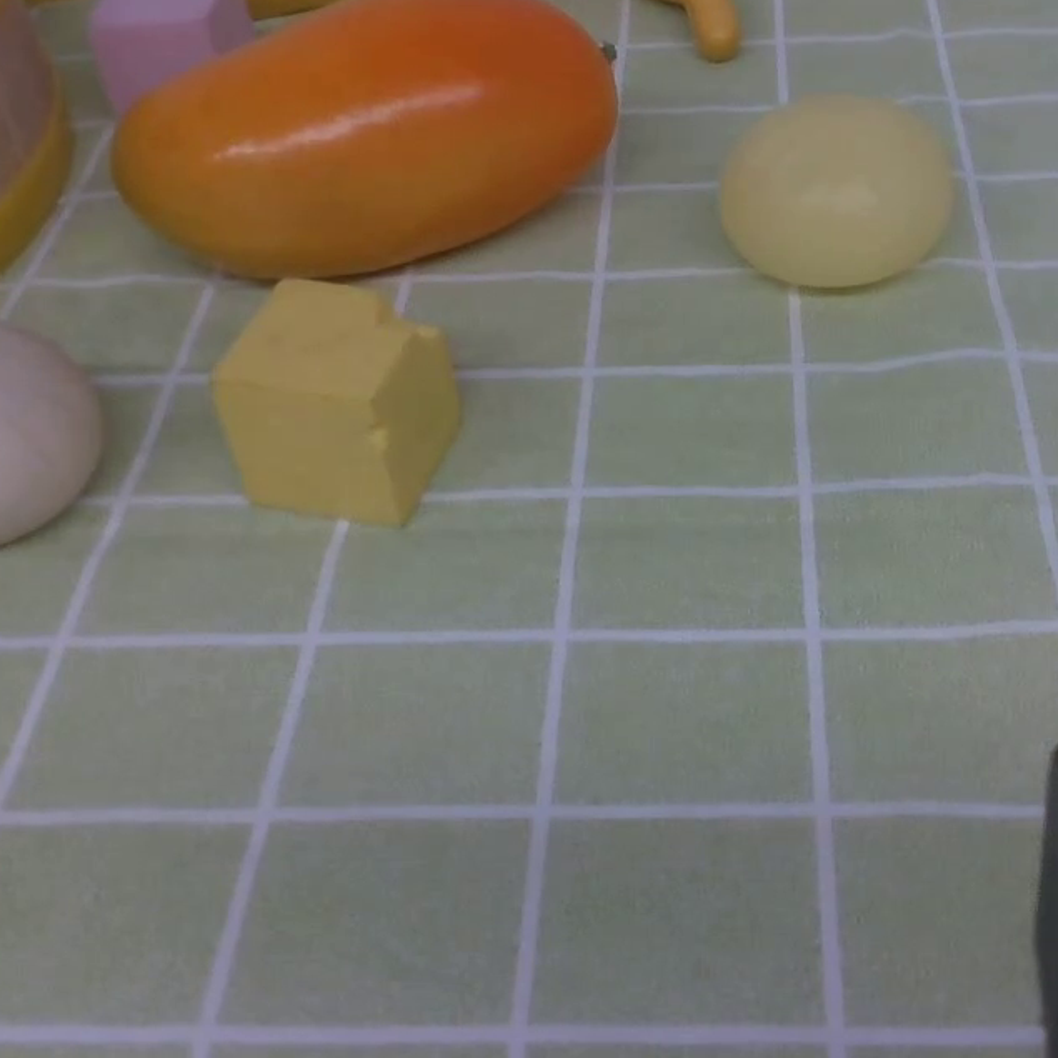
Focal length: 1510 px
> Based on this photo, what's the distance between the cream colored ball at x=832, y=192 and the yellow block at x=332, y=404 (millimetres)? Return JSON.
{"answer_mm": 126}
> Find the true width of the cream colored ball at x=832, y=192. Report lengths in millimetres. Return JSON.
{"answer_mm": 55}
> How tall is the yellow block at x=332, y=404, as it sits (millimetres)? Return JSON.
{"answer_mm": 35}
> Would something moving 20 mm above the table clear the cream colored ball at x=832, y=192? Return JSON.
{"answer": false}
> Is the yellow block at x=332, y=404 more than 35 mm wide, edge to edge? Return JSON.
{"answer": true}
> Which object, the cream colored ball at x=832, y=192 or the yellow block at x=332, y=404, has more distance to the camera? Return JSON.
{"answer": "cream colored ball"}
